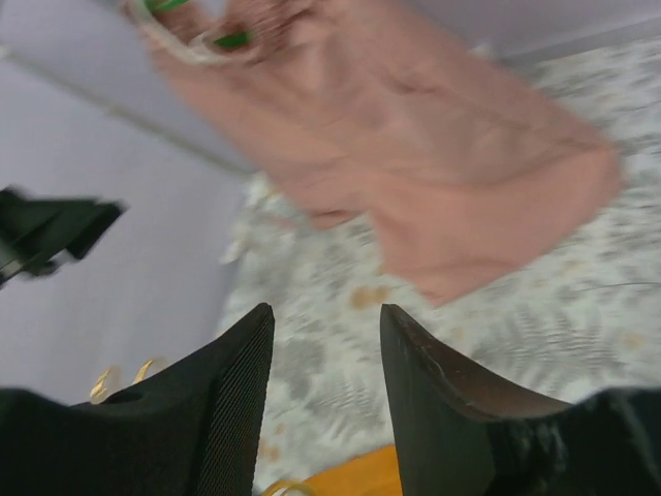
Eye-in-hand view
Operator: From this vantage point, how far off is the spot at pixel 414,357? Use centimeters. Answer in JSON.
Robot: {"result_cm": 9}
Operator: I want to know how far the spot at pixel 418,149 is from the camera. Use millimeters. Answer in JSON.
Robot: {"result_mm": 437}
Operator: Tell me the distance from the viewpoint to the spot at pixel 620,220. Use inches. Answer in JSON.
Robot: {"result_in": 18}
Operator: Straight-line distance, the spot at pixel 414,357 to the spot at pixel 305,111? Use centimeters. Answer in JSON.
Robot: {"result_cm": 44}
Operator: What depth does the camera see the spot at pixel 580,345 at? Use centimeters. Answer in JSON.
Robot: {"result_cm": 45}
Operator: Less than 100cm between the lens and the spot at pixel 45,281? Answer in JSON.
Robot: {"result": true}
